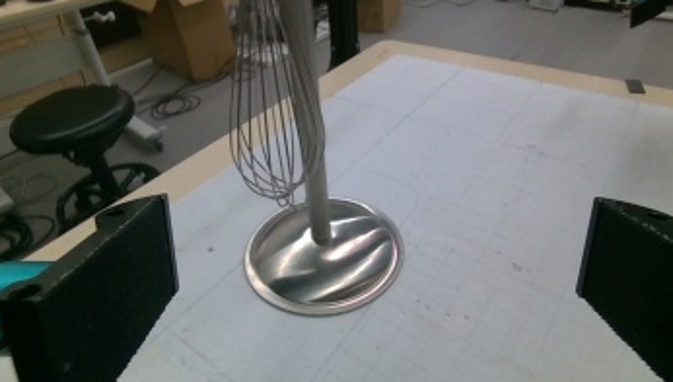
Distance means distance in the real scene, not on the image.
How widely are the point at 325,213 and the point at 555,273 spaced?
0.20 meters

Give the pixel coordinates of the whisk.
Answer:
(263, 121)

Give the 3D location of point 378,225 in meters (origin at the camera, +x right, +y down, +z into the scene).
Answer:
(0.041, 0.033, 0.413)

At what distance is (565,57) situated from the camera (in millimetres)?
2264

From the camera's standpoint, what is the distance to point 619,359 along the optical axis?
29.8 centimetres

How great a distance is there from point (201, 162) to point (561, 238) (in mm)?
411

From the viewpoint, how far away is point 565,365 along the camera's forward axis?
0.30m

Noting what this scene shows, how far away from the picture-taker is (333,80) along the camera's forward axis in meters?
0.70

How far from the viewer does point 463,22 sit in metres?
2.80

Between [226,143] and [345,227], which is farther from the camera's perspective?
[226,143]

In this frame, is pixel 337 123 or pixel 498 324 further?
pixel 337 123

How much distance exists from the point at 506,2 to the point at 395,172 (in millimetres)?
3167

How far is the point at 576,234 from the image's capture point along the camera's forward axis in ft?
1.30

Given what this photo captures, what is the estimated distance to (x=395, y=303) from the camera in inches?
13.74

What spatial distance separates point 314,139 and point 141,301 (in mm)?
247

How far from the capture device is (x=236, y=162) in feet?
1.61

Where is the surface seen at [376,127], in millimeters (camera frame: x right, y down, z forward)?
(54, -85, 571)

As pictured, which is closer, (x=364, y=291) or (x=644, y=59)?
(x=364, y=291)
